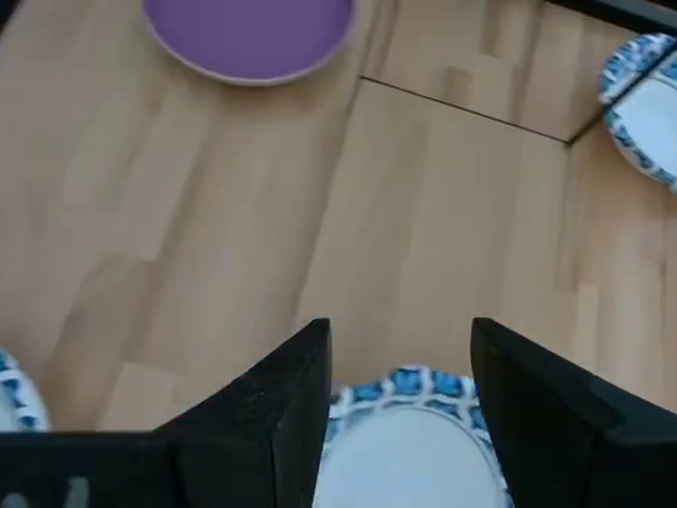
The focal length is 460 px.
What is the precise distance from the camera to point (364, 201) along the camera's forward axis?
370mm

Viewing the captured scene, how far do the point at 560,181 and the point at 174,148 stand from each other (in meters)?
0.344

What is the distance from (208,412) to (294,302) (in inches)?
12.62

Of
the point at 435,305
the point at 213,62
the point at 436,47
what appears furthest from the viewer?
the point at 436,47

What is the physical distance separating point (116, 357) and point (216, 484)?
14.00 inches

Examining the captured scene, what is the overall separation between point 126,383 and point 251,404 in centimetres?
33.1

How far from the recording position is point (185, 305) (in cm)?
37.2

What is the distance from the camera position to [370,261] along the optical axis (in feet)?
1.169

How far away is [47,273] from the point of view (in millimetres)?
367

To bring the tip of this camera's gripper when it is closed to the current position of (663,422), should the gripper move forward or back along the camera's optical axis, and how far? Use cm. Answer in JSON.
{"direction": "back", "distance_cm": 5.1}

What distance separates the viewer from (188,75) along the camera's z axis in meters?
0.429

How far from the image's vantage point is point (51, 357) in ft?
1.148

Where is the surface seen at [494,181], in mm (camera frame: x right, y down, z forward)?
(136, -63, 390)

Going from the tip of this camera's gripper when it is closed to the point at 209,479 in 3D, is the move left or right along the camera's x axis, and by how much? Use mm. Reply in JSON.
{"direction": "left", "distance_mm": 28}

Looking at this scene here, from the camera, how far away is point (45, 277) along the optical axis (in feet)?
1.199

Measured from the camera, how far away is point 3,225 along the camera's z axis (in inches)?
14.68

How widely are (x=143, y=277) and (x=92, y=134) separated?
5.37 inches

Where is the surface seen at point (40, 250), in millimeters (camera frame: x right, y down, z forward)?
(-235, -3, 371)

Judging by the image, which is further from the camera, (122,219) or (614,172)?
(614,172)

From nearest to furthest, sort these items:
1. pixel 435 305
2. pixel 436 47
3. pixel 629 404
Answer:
pixel 629 404 → pixel 435 305 → pixel 436 47

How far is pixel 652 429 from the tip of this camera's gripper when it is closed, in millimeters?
58

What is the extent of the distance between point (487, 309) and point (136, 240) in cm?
29.1

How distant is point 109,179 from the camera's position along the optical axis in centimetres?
39.3

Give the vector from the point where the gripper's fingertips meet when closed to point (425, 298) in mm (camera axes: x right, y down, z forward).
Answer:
(52, 15, 246)

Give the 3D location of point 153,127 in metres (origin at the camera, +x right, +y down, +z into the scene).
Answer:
(-0.163, -0.112, 0.411)

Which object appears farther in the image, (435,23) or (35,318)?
(435,23)

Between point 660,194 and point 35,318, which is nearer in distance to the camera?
point 35,318
